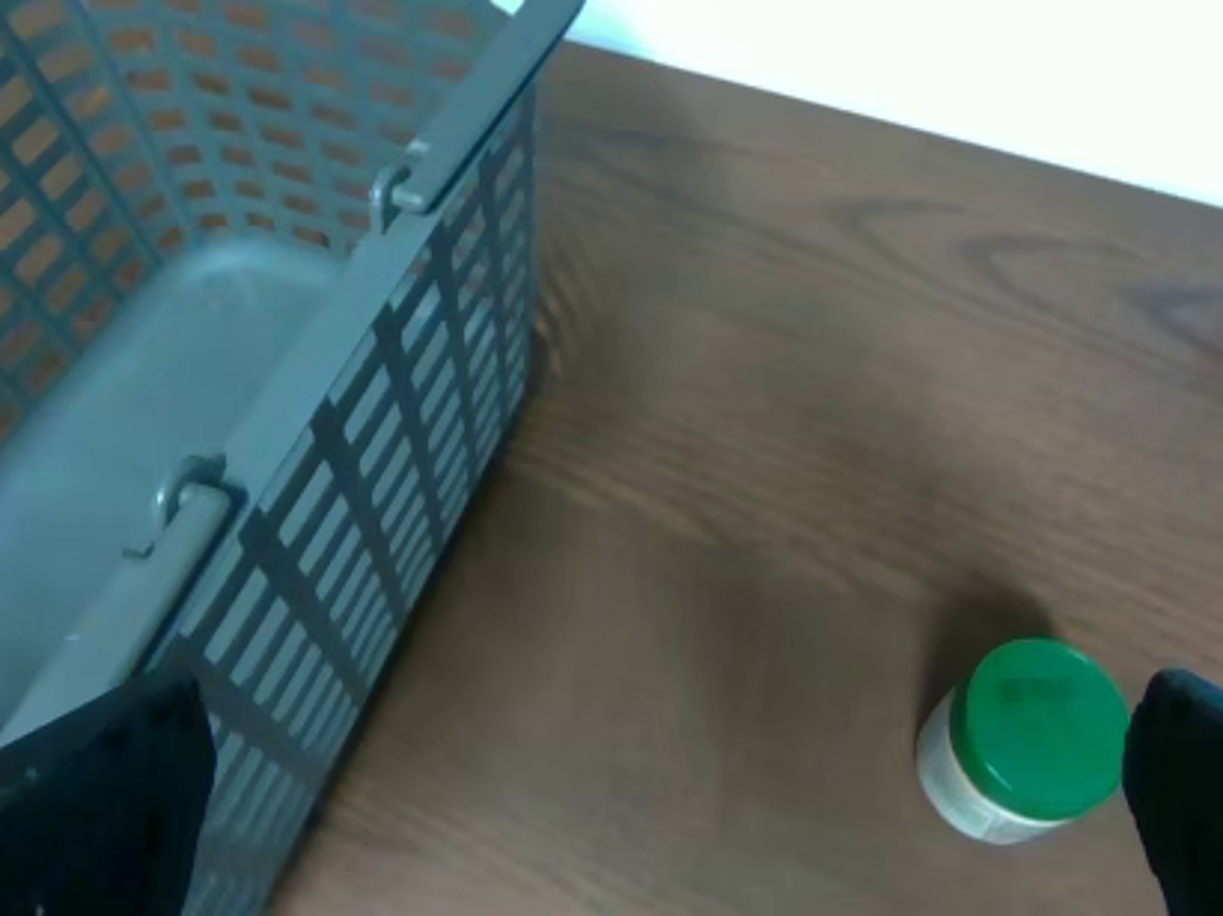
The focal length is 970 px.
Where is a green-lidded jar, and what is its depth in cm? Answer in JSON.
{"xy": [1022, 739], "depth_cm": 37.1}
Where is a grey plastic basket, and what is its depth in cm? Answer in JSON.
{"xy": [123, 78], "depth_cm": 46.2}
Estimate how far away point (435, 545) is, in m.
0.439
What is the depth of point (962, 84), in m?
0.643
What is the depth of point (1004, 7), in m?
0.593
